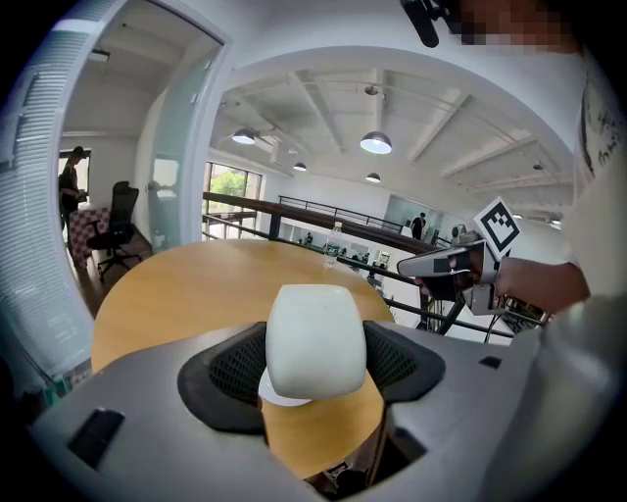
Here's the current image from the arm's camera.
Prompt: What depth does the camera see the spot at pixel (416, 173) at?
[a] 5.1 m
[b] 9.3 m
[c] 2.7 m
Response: a

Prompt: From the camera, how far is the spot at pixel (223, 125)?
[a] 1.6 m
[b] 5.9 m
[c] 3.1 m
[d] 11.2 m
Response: c

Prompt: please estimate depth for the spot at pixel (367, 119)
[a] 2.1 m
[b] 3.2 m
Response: b

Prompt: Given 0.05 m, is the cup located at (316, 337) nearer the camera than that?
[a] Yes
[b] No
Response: b

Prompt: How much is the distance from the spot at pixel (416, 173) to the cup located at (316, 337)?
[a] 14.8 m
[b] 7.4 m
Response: b

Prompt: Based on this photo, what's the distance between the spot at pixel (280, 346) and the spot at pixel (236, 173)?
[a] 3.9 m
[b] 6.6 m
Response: b

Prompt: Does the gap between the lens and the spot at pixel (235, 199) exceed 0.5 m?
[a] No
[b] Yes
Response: b

